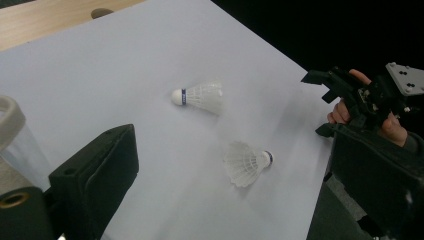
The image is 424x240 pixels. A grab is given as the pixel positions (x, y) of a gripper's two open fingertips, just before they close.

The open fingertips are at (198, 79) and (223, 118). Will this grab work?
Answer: Yes

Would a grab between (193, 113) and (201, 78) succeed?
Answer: Yes

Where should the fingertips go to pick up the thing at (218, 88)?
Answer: [[198, 115], [203, 78]]

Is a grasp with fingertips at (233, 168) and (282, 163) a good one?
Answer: Yes

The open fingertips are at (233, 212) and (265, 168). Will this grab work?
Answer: No

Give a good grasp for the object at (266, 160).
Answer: [[236, 165], [278, 162]]

